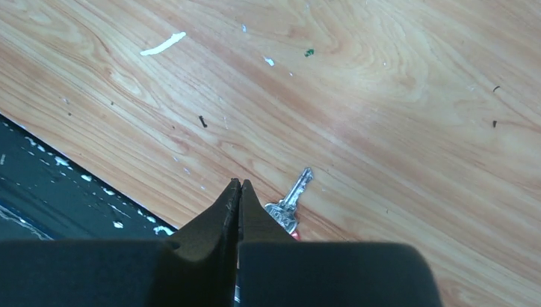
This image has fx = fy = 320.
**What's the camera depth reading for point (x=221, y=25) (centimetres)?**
approximately 20.1 cm

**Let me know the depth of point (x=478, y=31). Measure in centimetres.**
approximately 18.9 cm

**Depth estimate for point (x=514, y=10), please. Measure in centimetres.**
approximately 18.5 cm

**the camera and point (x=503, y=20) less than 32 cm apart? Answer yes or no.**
yes

